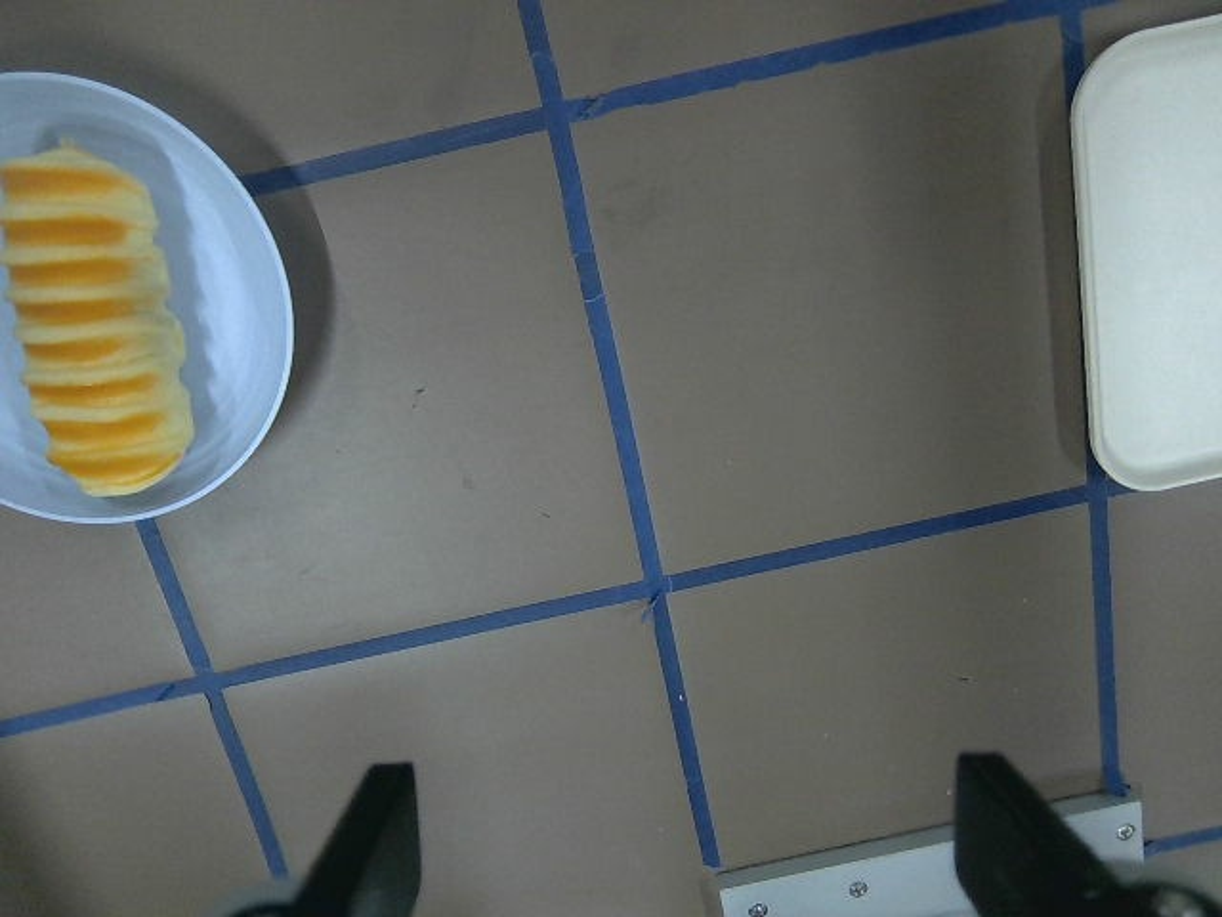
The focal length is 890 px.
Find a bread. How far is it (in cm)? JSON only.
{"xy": [100, 333], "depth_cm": 37.8}
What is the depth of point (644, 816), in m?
0.51
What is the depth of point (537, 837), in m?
0.51
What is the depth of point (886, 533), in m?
0.47
